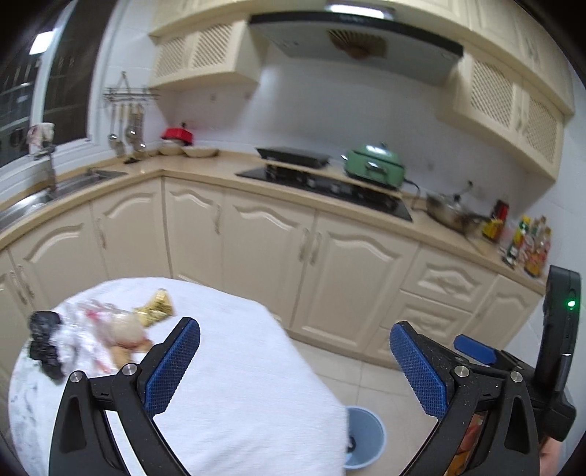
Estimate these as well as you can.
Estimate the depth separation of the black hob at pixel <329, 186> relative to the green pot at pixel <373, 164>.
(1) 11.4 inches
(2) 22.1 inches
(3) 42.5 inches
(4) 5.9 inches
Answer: 4
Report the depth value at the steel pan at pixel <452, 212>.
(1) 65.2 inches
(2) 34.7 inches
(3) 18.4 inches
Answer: 2
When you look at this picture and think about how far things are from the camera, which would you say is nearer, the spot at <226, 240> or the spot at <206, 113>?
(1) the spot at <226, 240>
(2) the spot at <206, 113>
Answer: 1
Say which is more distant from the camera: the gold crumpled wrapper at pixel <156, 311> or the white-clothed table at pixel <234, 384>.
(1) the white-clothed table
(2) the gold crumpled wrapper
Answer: 2
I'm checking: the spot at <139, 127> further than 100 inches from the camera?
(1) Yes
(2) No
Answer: 2
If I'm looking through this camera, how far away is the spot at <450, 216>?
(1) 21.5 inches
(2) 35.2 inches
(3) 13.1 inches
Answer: 2
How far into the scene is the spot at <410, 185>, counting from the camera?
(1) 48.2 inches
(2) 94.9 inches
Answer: 1
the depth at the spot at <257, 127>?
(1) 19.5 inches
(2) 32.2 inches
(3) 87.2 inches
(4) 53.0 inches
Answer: 4
